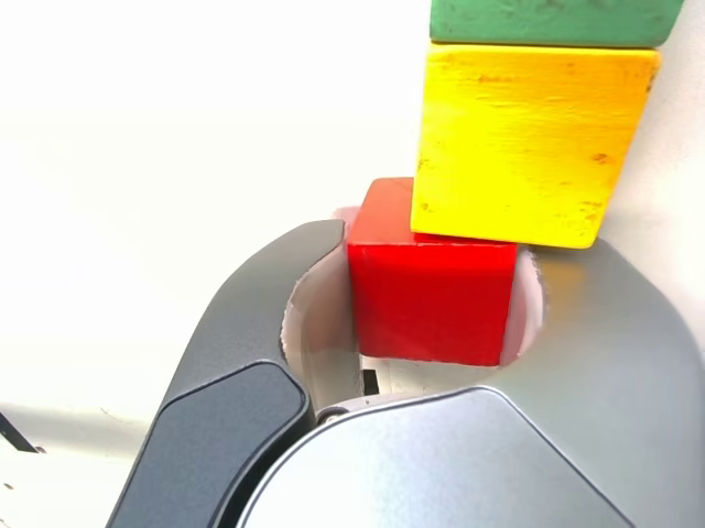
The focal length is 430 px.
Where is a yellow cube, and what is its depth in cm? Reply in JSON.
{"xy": [527, 127], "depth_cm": 8.2}
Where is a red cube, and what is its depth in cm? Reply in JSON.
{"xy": [432, 294], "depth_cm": 10.2}
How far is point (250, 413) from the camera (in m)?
0.066
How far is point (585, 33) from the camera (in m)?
0.073
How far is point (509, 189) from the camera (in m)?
0.089
